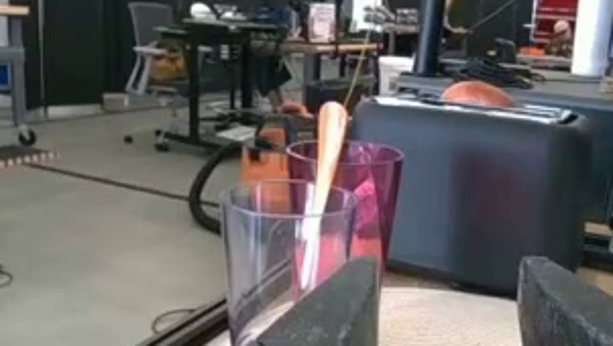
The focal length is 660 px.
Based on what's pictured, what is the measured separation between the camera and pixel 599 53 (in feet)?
4.531

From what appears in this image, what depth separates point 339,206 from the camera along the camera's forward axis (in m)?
0.456

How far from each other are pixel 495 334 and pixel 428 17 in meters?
0.745

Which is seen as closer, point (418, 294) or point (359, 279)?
point (359, 279)

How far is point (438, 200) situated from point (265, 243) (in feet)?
0.913

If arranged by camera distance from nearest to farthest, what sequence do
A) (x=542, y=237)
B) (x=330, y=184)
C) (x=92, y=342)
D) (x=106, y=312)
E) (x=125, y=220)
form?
1. (x=330, y=184)
2. (x=542, y=237)
3. (x=92, y=342)
4. (x=106, y=312)
5. (x=125, y=220)

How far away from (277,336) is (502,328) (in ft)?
1.693

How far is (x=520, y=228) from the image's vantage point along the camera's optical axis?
1.986 feet

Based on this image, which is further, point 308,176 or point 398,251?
point 398,251

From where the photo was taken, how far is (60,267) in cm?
304.7

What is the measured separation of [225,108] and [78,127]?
1.580 metres

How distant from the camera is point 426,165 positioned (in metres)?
0.643

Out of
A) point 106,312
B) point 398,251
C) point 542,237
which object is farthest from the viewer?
point 106,312

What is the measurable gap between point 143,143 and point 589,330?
5.408 meters

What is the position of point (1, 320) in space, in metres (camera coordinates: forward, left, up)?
(2.550, 1.098, -0.537)

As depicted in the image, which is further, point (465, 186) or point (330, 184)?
point (465, 186)

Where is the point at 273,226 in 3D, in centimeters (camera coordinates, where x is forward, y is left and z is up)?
(40.8, 1.8, -3.3)

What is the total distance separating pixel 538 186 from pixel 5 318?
2.428 meters

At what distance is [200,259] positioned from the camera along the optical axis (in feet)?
10.311

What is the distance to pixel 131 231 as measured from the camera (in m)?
3.501

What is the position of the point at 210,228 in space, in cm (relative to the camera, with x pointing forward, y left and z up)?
(355.0, 48.6, -29.3)

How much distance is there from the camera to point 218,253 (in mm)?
3237

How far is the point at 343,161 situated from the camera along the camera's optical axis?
49.8 centimetres
